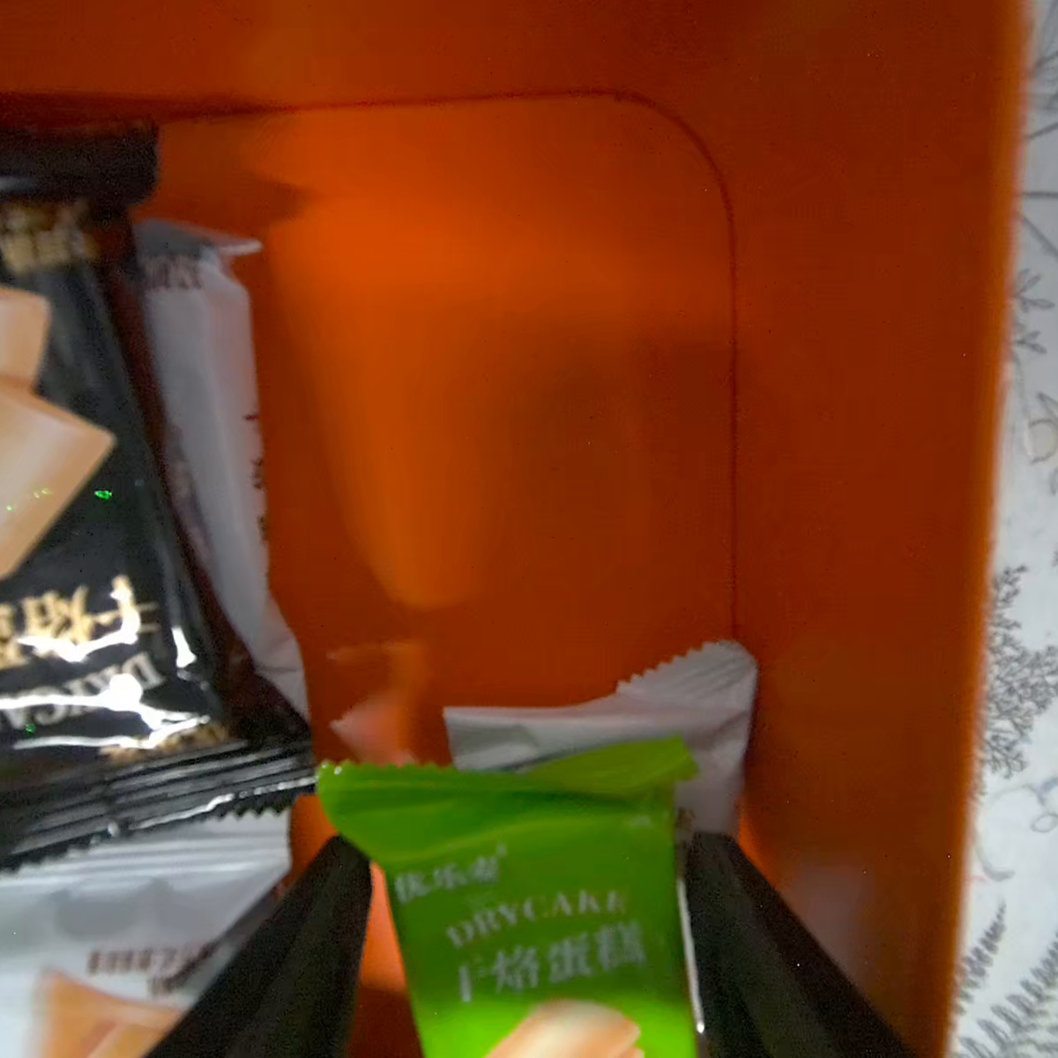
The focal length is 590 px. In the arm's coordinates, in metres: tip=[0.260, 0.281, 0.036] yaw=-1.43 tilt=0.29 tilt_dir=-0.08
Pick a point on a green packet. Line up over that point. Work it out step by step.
Green packet: at (528, 865)
Spot straight below the gripper: (532, 867)
Error right in the image ≈ -0.002 m
Error up in the image ≈ 0.008 m
Image right, in the arm's axes = (cos(yaw), sin(yaw)) = (cos(-1.43), sin(-1.43)) = (0.140, -0.990)
Image up, in the arm's axes = (-sin(yaw), cos(yaw)) = (0.990, 0.140)
Move = error right × image right + error up × image up = -0.002 × (0.140, -0.990) + 0.008 × (0.990, 0.140) = (0.008, 0.003) m
Target = tip + move = (0.260, 0.281) + (0.008, 0.003) = (0.268, 0.284) m
Length of the move = √(0.008² + 0.003²) = 0.009 m
Lined up to begin with (within 0.02 m)? 0.009 < 0.02, so yes
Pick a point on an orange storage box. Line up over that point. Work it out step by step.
Orange storage box: at (628, 277)
Spot straight below the gripper: (532, 867)
Error right in the image ≈ 0.017 m
Error up in the image ≈ 0.089 m
Image right, in the arm's axes = (cos(yaw), sin(yaw)) = (cos(-1.43), sin(-1.43)) = (0.140, -0.990)
Image up, in the arm's axes = (-sin(yaw), cos(yaw)) = (0.990, 0.140)
Move = error right × image right + error up × image up = 0.017 × (0.140, -0.990) + 0.089 × (0.990, 0.140) = (0.090, -0.004) m
Target = tip + move = (0.260, 0.281) + (0.090, -0.004) = (0.350, 0.277) m
Length of the move = √(0.090² + (-0.004)²) = 0.090 m
Lined up to begin with (within 0.02 m)? 0.090 ≥ 0.02, so no
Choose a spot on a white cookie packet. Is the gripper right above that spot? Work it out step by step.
White cookie packet: at (198, 324)
Spot straight below the gripper: (532, 867)
Error right in the image ≈ -0.046 m
Error up in the image ≈ 0.077 m
Image right, in the arm's axes = (cos(yaw), sin(yaw)) = (cos(-1.43), sin(-1.43)) = (0.140, -0.990)
Image up, in the arm's axes = (-sin(yaw), cos(yaw)) = (0.990, 0.140)
Move = error right × image right + error up × image up = -0.046 × (0.140, -0.990) + 0.077 × (0.990, 0.140) = (0.070, 0.056) m
Target = tip + move = (0.260, 0.281) + (0.070, 0.056) = (0.330, 0.337) m
Length of the move = √(0.070² + 0.056²) = 0.090 m
Lined up (within 0.02 m)? 0.090 ≥ 0.02, so no
